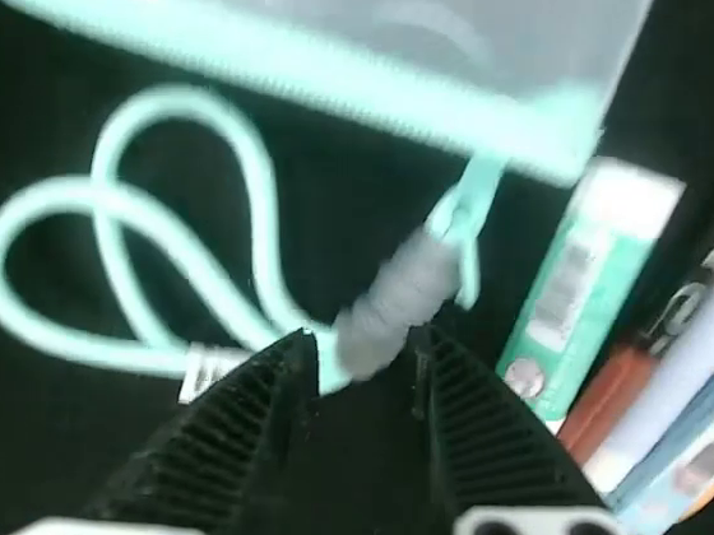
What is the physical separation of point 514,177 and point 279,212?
56mm

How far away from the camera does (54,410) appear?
0.15 meters

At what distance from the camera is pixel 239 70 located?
12.7cm

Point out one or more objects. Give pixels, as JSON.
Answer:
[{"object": "mint cord", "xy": [117, 227]}]

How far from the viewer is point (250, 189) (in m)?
0.13

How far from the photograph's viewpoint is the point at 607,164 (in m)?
0.12

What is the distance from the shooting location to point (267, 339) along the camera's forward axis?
0.14m

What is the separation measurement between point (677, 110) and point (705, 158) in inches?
0.55

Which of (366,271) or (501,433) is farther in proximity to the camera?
(366,271)

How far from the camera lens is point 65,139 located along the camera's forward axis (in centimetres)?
13.2

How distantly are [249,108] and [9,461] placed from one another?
11.8 centimetres

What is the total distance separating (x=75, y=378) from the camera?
0.499ft

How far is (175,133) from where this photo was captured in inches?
5.19

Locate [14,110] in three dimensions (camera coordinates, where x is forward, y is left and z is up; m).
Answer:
(0.130, 0.076, 0.035)

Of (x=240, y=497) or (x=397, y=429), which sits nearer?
(x=240, y=497)

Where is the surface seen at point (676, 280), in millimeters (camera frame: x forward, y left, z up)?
(138, -76, -3)
